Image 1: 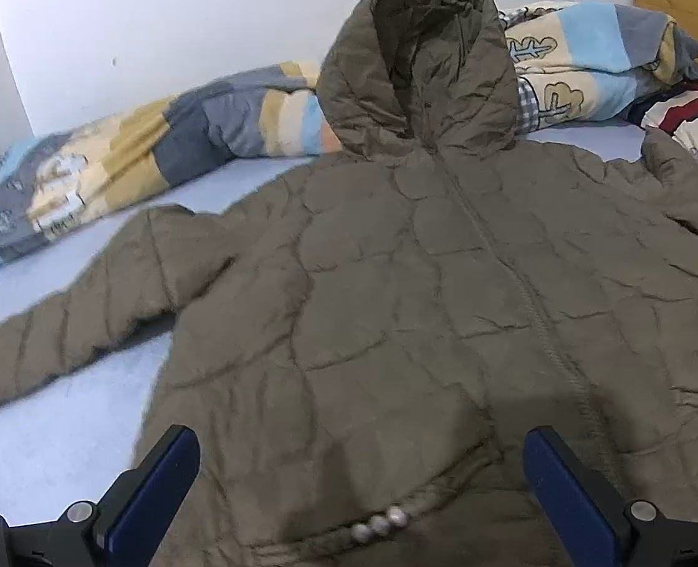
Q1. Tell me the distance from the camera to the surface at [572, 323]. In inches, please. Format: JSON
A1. {"result_in": 8.4}

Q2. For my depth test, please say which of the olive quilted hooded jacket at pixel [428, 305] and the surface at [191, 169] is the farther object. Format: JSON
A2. {"result": "surface at [191, 169]"}

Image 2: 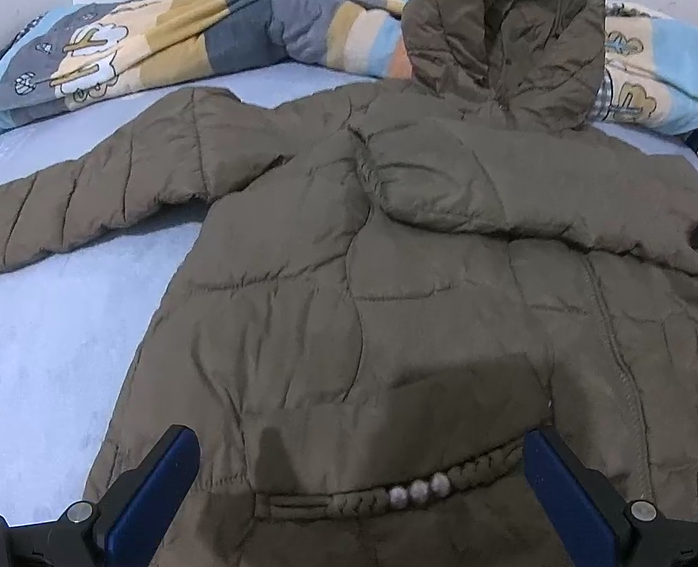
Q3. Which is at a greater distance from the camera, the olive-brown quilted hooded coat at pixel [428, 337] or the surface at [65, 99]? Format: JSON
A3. {"result": "surface at [65, 99]"}

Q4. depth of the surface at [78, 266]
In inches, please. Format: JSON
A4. {"result_in": 9.7}

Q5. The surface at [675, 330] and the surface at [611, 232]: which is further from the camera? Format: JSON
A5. {"result": "surface at [611, 232]"}

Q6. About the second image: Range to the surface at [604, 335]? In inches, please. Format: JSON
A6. {"result_in": 7.2}

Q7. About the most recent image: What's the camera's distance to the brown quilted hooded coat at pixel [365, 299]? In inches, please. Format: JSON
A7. {"result_in": 7.8}

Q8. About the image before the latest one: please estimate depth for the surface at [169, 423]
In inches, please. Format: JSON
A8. {"result_in": 7.6}

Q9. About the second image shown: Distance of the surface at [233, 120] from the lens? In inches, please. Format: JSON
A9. {"result_in": 11.4}

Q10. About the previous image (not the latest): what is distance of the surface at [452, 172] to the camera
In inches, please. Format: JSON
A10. {"result_in": 16.1}

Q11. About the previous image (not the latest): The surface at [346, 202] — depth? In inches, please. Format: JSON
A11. {"result_in": 14.7}

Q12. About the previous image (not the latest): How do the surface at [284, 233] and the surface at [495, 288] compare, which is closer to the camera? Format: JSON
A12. {"result": "surface at [495, 288]"}

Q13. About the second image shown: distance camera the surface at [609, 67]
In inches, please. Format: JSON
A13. {"result_in": 16.9}

